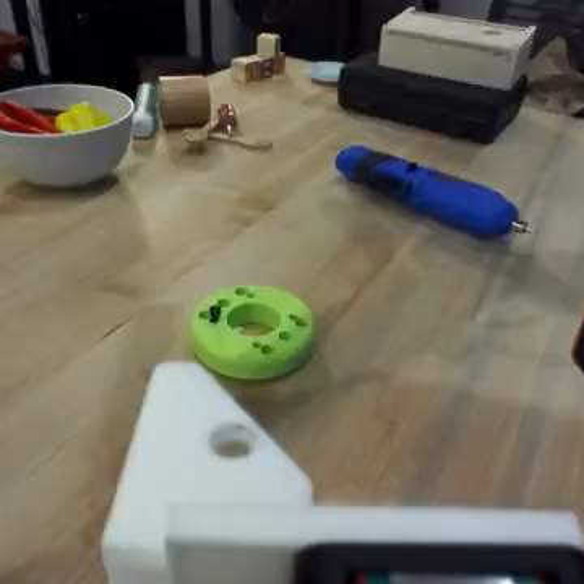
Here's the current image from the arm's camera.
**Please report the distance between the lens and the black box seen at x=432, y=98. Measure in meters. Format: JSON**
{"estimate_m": 0.77}

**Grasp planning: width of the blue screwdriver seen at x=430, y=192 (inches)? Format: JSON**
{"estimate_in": 2}

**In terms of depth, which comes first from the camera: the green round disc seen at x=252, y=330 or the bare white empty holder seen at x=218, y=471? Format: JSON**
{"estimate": "bare white empty holder"}

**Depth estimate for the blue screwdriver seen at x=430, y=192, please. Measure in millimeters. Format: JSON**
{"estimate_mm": 578}

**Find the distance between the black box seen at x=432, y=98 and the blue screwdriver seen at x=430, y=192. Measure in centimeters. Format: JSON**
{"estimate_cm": 25}

